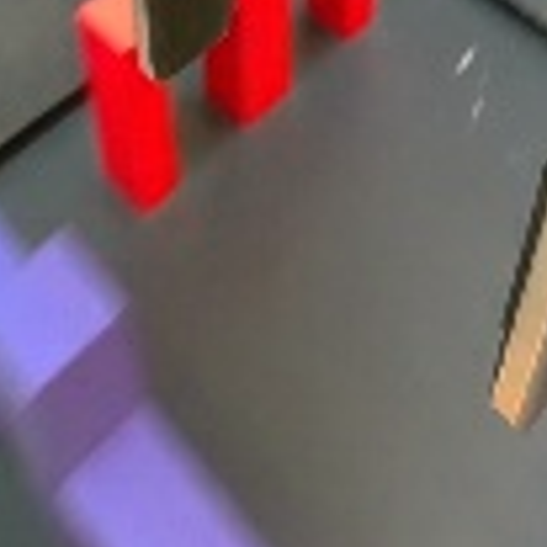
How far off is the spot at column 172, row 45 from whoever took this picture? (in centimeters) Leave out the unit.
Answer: 15.0
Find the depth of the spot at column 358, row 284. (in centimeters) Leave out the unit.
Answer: 35.7
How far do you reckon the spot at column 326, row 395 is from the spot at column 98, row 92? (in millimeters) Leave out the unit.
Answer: 138
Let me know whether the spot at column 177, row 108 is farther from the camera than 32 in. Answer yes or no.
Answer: no
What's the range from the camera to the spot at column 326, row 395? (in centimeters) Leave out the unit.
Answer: 32.7
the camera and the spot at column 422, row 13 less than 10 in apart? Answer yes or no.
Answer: no
